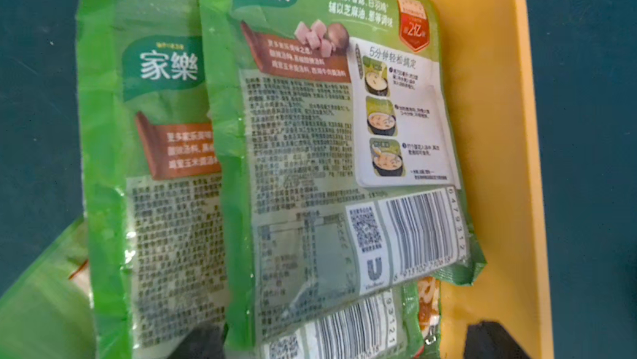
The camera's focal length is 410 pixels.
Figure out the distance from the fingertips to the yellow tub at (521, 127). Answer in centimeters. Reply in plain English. roughly 12.1 centimetres
